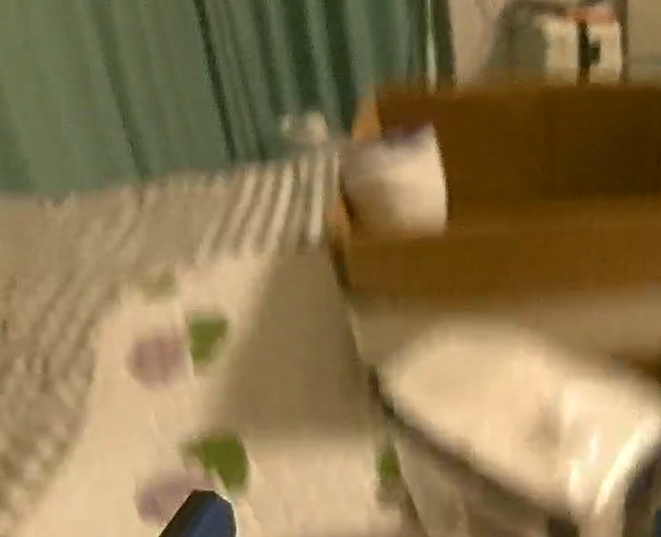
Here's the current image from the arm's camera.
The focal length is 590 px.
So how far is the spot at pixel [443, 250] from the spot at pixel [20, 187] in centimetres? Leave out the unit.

106.4

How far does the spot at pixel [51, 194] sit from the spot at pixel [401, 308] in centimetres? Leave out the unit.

111.3

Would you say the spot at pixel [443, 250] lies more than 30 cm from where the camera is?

no

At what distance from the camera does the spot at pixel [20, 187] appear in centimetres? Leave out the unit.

104.4

